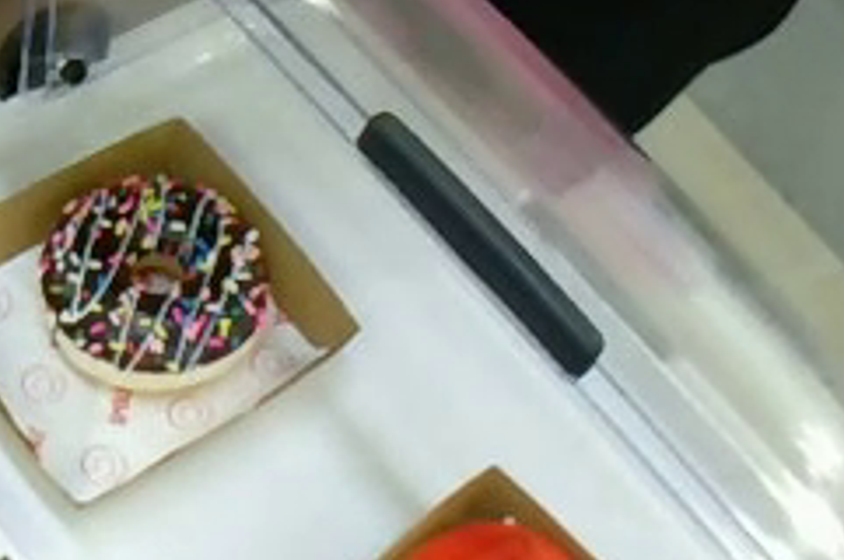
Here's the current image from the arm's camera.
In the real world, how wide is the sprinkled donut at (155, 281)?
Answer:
about 8.9 cm
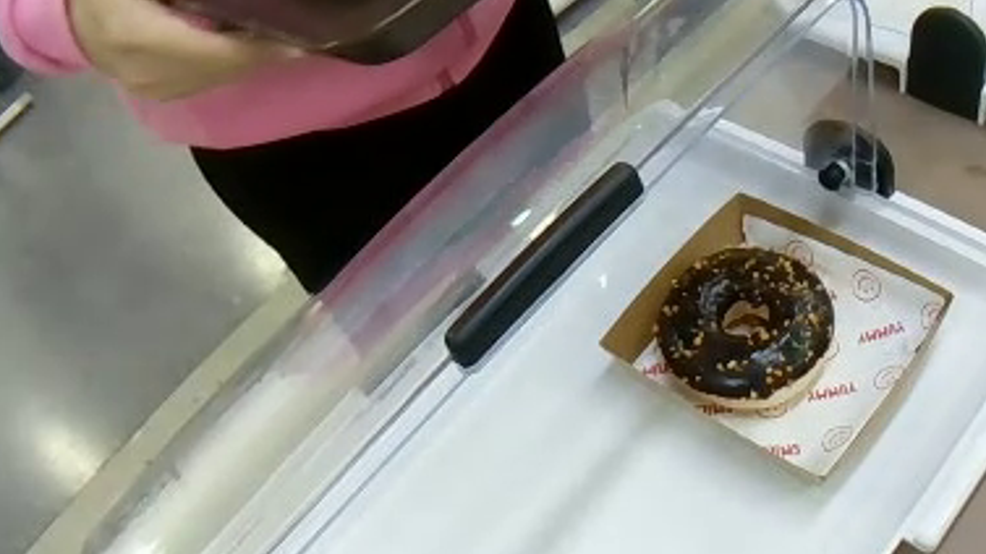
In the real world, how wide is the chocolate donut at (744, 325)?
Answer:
about 9.0 cm
